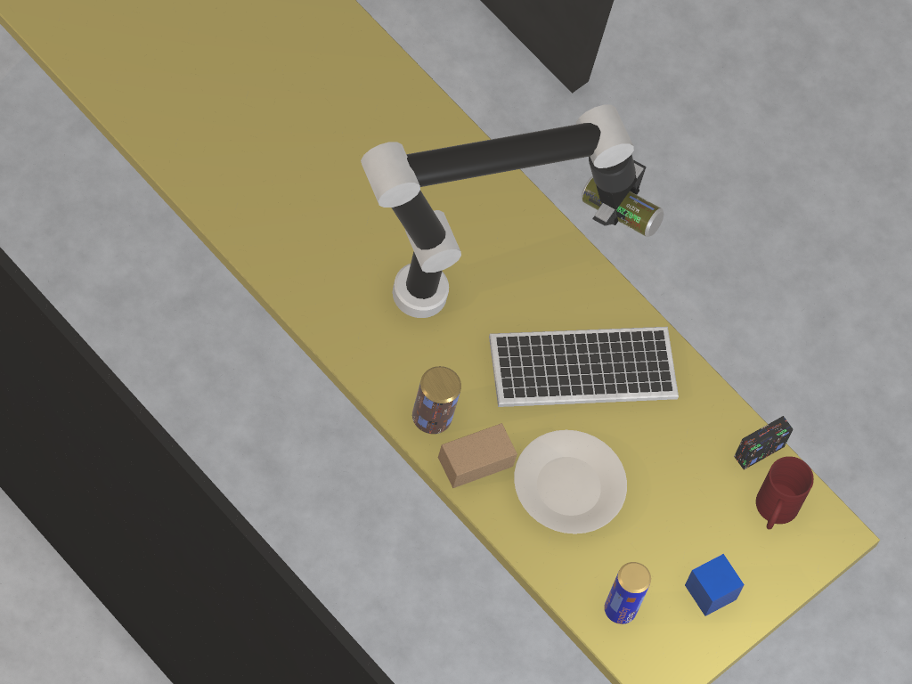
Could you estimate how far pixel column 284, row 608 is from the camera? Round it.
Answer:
5.2 meters.
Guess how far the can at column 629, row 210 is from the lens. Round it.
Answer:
5.5 meters.
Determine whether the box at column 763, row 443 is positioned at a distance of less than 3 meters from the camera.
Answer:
No.
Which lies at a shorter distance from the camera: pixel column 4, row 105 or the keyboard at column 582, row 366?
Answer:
The keyboard at column 582, row 366.
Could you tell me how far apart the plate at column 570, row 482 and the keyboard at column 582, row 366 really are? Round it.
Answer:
0.2 meters.
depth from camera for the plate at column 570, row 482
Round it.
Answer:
5.4 meters.
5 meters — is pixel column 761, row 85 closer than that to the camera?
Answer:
No.
